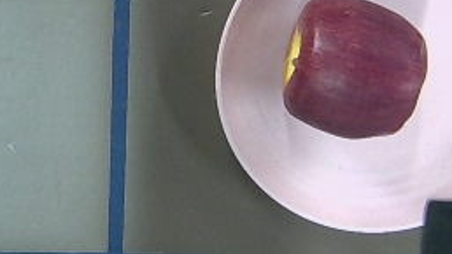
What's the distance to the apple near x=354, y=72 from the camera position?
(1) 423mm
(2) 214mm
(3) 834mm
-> 1
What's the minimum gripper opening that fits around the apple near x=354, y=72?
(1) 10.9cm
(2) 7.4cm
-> 2
